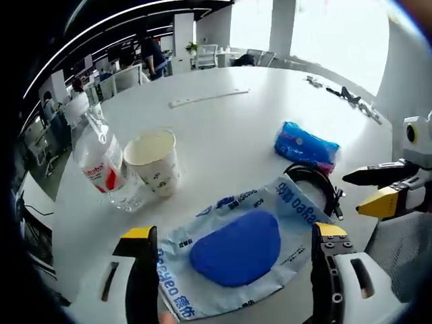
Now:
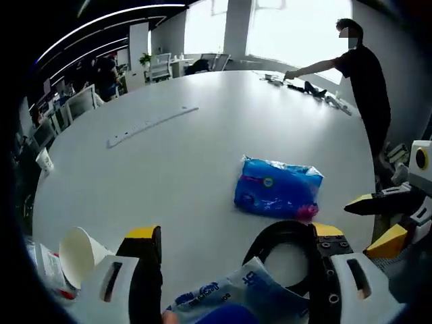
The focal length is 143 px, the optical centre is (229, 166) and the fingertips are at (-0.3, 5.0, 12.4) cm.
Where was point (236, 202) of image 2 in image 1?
[276, 148]
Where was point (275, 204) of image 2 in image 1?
[303, 156]
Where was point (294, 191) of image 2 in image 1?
[317, 151]
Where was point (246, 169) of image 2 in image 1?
[284, 129]
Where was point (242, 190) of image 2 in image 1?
[281, 142]
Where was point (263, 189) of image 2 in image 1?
[295, 145]
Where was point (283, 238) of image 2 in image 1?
[305, 176]
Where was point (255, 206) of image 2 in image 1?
[288, 154]
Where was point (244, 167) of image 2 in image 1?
[283, 126]
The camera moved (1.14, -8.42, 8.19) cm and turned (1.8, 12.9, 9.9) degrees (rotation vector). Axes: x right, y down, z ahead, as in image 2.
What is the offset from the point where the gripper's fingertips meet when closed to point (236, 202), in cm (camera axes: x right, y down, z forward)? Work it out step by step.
Same point in image 1: (276, 148)
Lens distortion: small
With the camera's turn undone = (276, 148) rotated by (-1.8, -12.9, -9.9) degrees = (239, 148)
Parallax in y = 148 - 202 = -54 px
Pixels from centre = 148 - 166 = -18 px
Depth = (focal length * move down - pixels from centre * move ahead) / parallax = (143 * (-8.42) - (-18) * 8.19) / (-54) = (-1204.06 - (-147.42)) / (-54) = -1056.64 / (-54) = 19.6 cm
Right of the camera = (x - centre x) * depth / focal length = (236 - 229) * 19.6 / 143 = 1.0 cm
Down from the camera = (y - centre y) * depth / focal length = (202 - 166) * 19.6 / 143 = 4.9 cm
Offset = (right, down, depth) - fingertips = (1.0, 4.9, 19.6) - (-0.3, 5.0, 12.4) = (1.3, -0.1, 7.2) cm
Between the fingers? no
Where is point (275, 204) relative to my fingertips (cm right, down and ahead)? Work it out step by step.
Same point in image 1: (303, 156)
Lens distortion: too large to triangulate
Estimated depth ~ 19.1 cm
Right of the camera ~ 6.6 cm
Down from the camera ~ 5.3 cm
Offset = (right, down, depth) - fingertips = (6.6, 5.3, 19.1) - (-0.3, 5.0, 12.4) = (6.9, 0.3, 6.7) cm
Between the fingers? no
